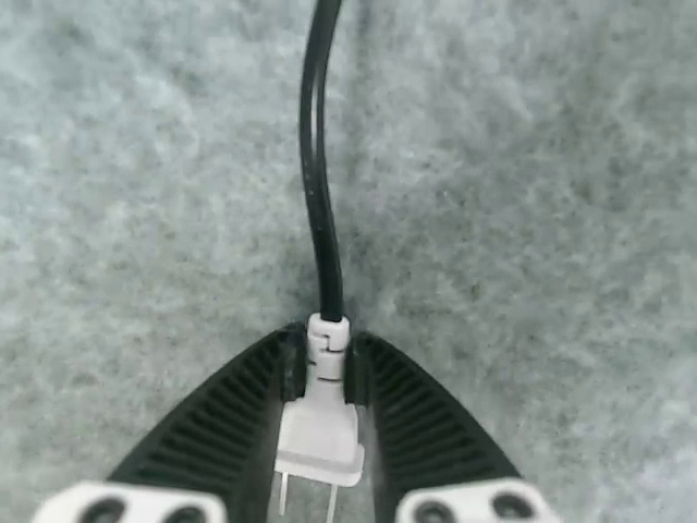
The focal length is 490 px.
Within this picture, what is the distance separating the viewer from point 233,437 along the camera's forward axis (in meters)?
0.088

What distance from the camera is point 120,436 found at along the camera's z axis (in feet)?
0.426

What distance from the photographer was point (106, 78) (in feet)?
0.328

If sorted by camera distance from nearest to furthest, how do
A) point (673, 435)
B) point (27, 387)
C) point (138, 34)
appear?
point (138, 34) → point (27, 387) → point (673, 435)

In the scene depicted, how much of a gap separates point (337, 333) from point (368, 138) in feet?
0.148

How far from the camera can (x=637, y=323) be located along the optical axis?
0.424ft

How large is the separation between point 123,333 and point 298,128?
0.217ft

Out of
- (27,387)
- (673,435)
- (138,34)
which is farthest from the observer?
(673,435)

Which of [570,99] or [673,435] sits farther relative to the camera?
[673,435]

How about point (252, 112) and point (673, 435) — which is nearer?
point (252, 112)

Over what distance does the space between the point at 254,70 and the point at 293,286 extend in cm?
4.9

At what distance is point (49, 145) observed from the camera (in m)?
0.104

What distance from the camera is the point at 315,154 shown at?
100mm

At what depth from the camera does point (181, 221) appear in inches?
4.38

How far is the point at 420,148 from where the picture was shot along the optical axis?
10.9cm

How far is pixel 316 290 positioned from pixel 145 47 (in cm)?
6.3

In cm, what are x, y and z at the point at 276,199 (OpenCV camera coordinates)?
(-1.9, -1.4, 11.1)

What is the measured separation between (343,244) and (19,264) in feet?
0.243

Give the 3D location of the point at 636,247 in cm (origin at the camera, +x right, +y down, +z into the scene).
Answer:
(6.8, -0.3, 12.2)

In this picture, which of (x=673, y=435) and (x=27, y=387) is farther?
(x=673, y=435)

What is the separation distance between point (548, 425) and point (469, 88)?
94mm

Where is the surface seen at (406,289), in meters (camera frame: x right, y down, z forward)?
(0.012, 0.007, 0.121)

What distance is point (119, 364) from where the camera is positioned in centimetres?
12.2
